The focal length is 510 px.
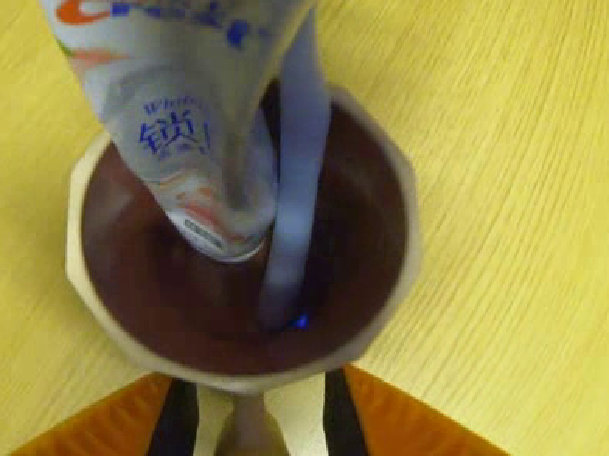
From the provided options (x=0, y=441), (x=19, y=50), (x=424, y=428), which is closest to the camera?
(x=424, y=428)

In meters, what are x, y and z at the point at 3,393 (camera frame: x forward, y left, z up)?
(0.186, 0.132, -0.091)

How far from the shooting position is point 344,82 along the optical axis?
21.4 centimetres

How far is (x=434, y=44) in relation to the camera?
0.221 metres

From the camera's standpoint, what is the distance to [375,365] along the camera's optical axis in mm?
200

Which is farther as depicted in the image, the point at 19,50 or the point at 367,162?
the point at 19,50

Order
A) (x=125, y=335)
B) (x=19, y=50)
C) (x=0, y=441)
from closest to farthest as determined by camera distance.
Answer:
(x=125, y=335), (x=0, y=441), (x=19, y=50)

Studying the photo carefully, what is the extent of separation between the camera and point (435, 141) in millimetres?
215

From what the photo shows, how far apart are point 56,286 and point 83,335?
27 mm

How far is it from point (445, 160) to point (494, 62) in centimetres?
6.7

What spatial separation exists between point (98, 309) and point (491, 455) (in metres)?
0.092

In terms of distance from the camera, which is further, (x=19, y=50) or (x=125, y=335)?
(x=19, y=50)

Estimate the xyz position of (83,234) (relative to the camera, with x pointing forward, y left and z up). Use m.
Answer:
(0.093, 0.044, -0.003)

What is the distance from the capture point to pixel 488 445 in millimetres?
102

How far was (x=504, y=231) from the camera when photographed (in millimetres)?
213

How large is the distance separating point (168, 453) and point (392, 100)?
0.183m

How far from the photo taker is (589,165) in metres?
0.220

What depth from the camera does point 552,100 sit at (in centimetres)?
22.3

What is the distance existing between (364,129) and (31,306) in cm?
16.9

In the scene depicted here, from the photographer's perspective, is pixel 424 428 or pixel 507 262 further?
pixel 507 262

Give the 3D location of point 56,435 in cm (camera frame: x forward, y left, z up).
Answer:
(10.0, 5.7, -5.9)

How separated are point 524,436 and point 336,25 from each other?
0.791ft

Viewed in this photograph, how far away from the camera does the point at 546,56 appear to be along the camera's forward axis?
22.6cm
